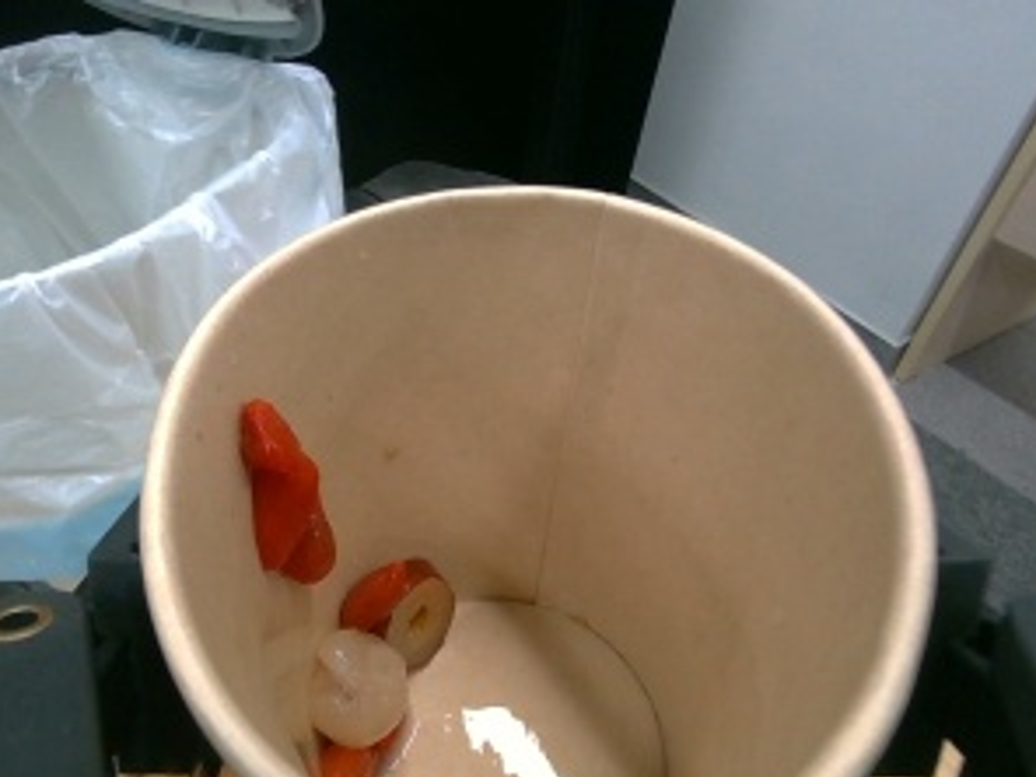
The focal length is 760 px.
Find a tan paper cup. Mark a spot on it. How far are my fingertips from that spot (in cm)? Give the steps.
Where the fingertips would meet: at (488, 464), depth ~ 11.2 cm
Tan paper cup: at (593, 411), depth ~ 12.5 cm
Forward = object depth - fingertip depth = 12.5 - 11.2 = 1.3 cm
Right of the fingertips ~ 1.8 cm
Down from the fingertips ~ -0.8 cm
Distance = sqrt(forward**2 + right**2 + down**2) = sqrt(1.3**2 + 1.8**2 + (-0.8)**2) = 2.4 cm
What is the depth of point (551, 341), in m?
0.118
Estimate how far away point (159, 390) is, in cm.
27.6
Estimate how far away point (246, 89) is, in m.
0.345
